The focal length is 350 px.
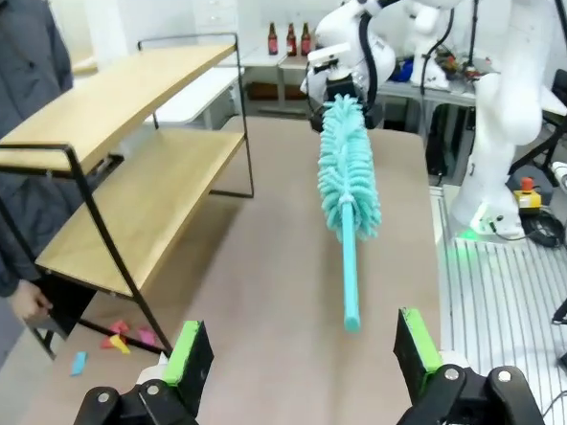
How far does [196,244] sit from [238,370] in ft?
0.916

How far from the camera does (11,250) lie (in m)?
0.572

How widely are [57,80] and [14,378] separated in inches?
61.09

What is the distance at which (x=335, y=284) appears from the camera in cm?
57.8

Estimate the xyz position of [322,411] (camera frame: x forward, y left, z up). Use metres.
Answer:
(0.411, -0.053, -0.265)

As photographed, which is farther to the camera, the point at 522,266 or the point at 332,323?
the point at 522,266

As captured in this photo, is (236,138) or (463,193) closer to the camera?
(236,138)

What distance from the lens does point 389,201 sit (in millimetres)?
742

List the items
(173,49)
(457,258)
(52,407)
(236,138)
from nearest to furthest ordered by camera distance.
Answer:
(52,407) → (173,49) → (236,138) → (457,258)

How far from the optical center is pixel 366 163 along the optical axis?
1.330 ft

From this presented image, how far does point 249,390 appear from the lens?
0.439 m

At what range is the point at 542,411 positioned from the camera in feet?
1.501

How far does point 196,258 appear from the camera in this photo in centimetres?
63.2

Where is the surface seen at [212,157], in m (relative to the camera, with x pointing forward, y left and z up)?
(0.594, 0.124, 0.097)

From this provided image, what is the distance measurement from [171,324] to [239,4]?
1.912 meters

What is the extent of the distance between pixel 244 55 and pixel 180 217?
6.143 ft

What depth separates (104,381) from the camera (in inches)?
17.19

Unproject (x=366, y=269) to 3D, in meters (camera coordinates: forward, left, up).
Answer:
(0.600, -0.147, -0.101)

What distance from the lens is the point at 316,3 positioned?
2.701 meters

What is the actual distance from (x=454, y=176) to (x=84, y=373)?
2.251m

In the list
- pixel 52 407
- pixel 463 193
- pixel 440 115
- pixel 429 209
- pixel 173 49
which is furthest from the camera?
pixel 440 115

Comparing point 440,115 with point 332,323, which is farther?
point 440,115

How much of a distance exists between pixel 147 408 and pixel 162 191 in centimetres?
47.3
